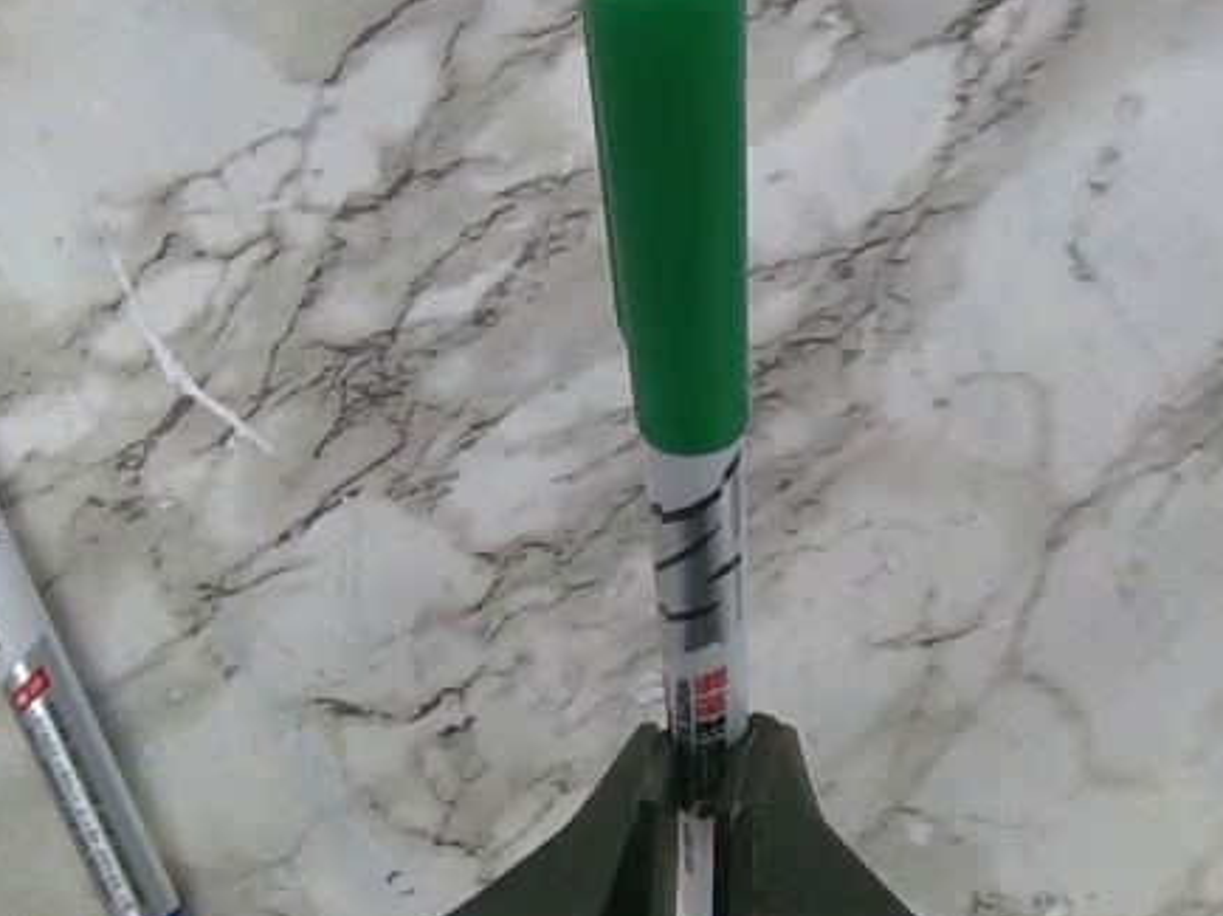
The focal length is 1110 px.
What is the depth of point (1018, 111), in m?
0.23
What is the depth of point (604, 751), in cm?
22.2
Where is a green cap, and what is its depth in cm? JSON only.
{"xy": [660, 26], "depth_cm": 7.7}
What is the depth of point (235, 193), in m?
0.18
